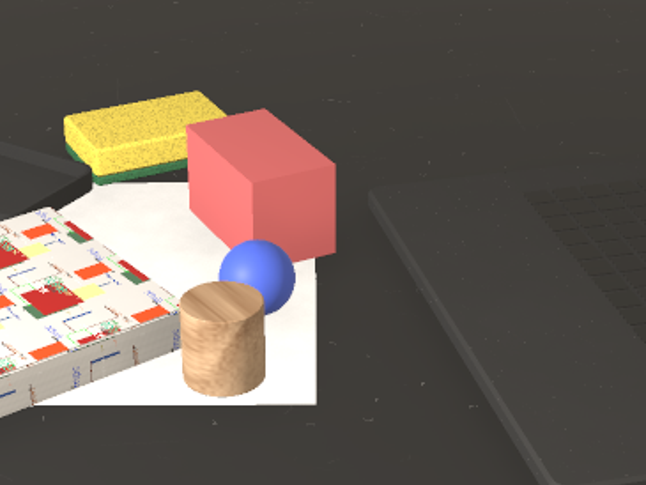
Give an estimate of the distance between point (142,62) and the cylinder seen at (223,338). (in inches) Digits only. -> 19.1
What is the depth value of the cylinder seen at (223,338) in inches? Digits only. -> 32.1
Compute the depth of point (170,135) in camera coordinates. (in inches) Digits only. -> 41.8
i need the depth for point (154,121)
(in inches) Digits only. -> 42.6
